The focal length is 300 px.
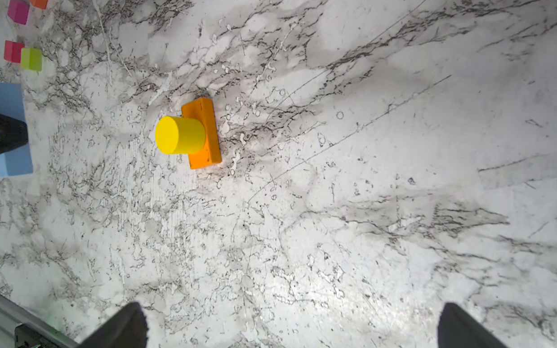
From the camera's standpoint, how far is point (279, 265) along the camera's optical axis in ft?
0.837

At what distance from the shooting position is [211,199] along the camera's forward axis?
0.958 feet

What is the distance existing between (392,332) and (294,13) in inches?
9.10

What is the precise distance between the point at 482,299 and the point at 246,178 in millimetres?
186

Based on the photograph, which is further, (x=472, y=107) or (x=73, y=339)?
(x=73, y=339)

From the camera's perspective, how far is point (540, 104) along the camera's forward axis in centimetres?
15.6

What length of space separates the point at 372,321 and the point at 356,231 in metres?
0.059

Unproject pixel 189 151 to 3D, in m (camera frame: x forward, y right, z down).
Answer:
(0.266, -0.076, -0.019)

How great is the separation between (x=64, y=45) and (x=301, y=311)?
45.4 cm

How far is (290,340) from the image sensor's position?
0.835 feet

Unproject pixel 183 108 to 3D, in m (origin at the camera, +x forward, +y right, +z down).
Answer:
(0.286, -0.089, -0.059)

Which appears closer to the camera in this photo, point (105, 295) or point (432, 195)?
point (432, 195)

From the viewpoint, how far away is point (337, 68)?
21.6cm

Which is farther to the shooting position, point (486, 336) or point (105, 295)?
point (105, 295)

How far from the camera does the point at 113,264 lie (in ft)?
1.263

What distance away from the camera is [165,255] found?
13.11 inches

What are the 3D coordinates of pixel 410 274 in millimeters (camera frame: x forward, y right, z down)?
(201, 88, 61)

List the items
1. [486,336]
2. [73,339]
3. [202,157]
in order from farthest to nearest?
1. [73,339]
2. [202,157]
3. [486,336]

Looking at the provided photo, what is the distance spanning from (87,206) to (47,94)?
0.598 feet

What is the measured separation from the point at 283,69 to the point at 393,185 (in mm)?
121

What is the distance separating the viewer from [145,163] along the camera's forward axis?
343 mm

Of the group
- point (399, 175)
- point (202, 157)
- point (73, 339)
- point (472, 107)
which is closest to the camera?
point (472, 107)

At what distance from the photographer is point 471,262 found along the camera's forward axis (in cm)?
18.0
